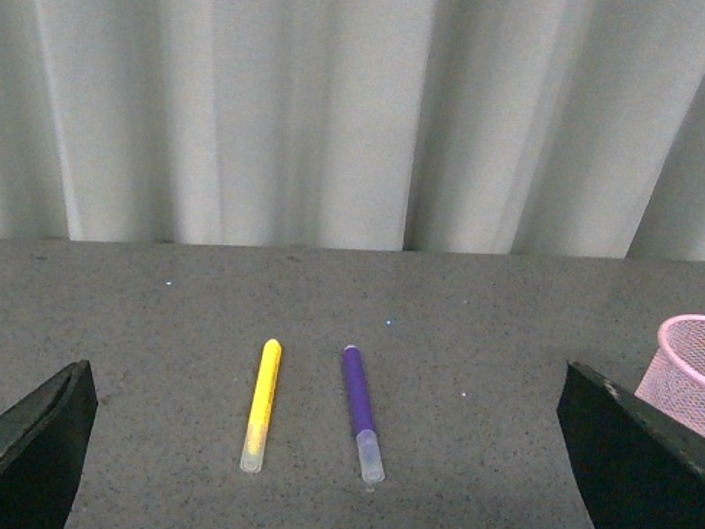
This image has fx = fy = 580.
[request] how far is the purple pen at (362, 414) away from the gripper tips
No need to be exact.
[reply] 35 centimeters
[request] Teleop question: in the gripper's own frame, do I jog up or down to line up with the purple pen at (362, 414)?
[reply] down
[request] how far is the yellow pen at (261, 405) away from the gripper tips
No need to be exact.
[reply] 35 centimeters
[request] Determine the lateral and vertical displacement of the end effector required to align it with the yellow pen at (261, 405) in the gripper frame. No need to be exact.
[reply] 2 centimeters left, 25 centimeters down
